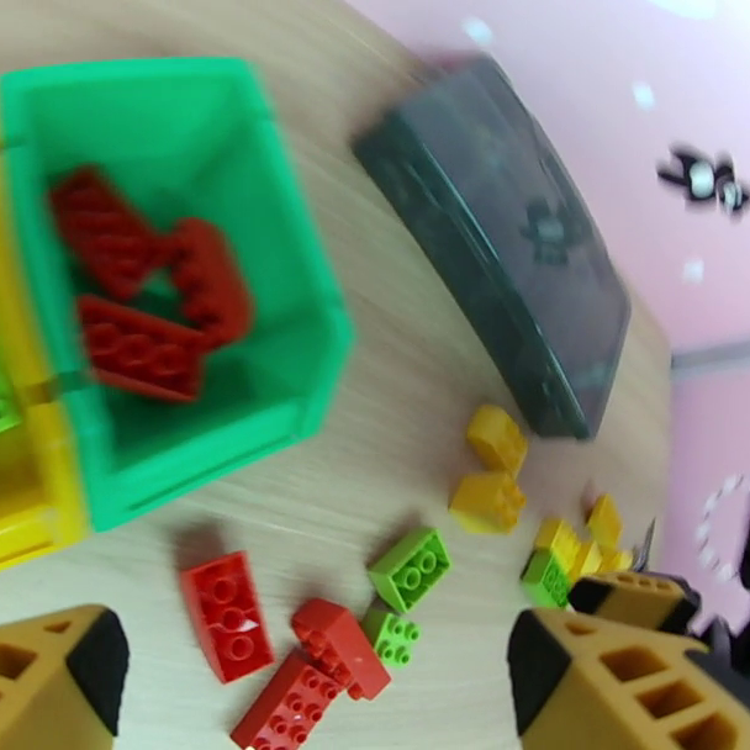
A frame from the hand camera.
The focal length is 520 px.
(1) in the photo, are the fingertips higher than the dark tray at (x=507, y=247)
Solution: No.
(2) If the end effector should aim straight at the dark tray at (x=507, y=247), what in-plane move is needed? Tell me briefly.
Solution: Just 5.2 in to the right and 0.6 in up.
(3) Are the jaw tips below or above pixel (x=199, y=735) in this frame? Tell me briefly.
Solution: The jaw tips appear above pixel (x=199, y=735) in the frame.
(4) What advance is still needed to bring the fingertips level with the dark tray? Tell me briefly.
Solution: About 10.9 in along the axis.
